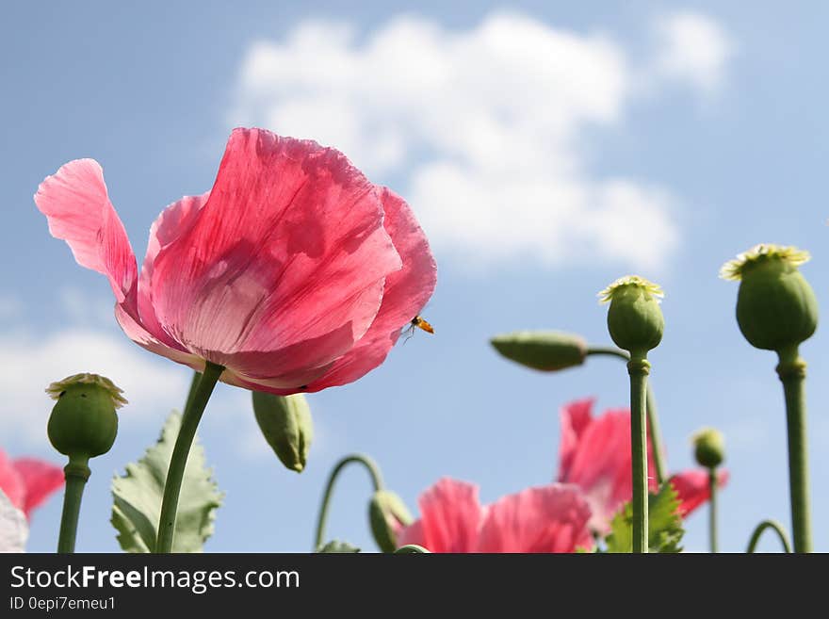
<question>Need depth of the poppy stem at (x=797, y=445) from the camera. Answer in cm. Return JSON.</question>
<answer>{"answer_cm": 53.6}</answer>
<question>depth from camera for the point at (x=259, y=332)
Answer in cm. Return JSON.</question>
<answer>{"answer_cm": 57.3}</answer>
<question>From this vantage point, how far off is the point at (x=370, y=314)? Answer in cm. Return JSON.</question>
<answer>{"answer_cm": 56.8}</answer>
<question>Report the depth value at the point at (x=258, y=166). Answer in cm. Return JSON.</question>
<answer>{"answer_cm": 56.1}</answer>
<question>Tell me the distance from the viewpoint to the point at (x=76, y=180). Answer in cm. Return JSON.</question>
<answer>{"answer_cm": 57.7}</answer>
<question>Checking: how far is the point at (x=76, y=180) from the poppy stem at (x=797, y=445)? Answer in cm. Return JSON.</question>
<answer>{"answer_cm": 26.1}</answer>
